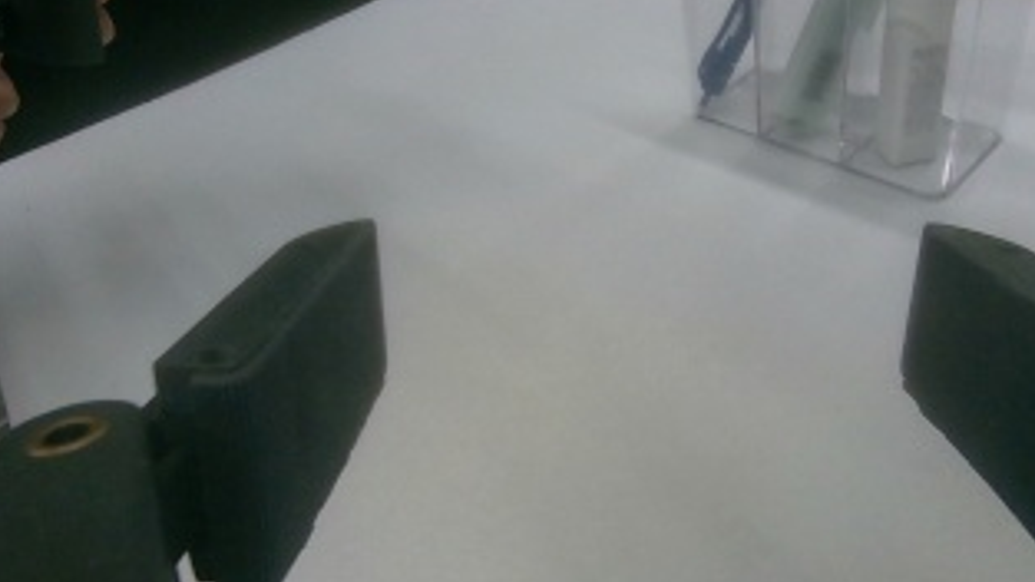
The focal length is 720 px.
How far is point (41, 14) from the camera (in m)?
0.194
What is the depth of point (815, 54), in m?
0.280
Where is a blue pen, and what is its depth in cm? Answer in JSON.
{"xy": [722, 54], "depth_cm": 31.9}
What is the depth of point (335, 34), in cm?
52.4
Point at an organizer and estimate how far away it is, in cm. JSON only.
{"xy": [884, 100], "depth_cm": 26.9}
